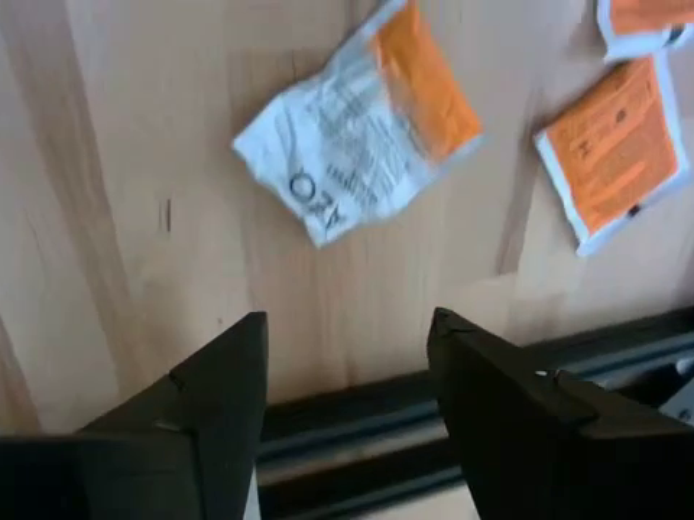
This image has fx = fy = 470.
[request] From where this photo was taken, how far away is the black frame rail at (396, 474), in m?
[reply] 0.25 meters.
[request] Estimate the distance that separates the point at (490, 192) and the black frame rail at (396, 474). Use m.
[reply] 0.15 meters.
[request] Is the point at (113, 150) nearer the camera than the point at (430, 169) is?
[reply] Yes.
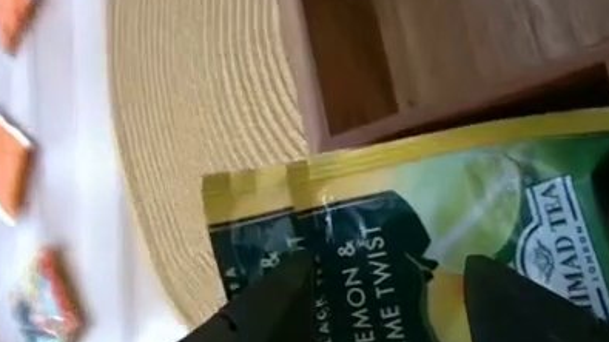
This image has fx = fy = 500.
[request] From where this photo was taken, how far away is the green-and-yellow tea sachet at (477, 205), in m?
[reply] 0.10 meters.
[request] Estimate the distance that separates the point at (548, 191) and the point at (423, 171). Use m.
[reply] 0.03 meters.
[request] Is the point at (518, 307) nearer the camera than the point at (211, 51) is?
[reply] Yes.
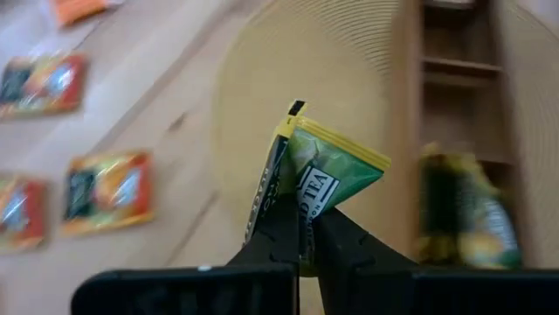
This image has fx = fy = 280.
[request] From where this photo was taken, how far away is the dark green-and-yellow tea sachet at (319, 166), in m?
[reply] 0.09 meters.
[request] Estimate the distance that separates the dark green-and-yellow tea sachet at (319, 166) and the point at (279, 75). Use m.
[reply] 0.20 meters.
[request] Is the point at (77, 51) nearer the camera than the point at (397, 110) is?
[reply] No.
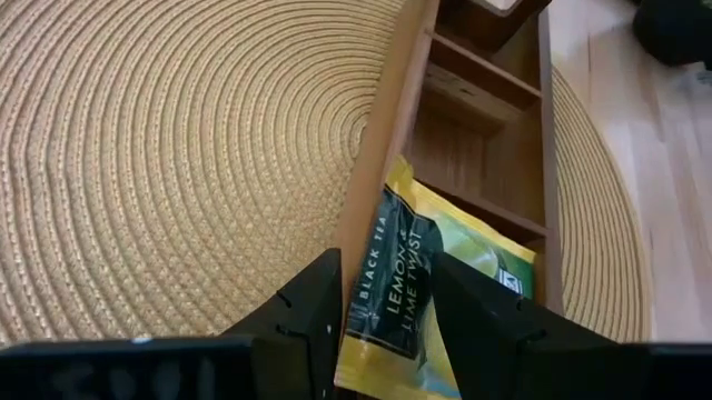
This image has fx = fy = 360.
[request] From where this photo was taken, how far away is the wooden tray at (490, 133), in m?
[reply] 0.20 meters.
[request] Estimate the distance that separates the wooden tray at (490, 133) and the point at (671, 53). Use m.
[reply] 0.31 meters.
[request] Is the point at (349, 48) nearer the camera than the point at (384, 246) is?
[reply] No.
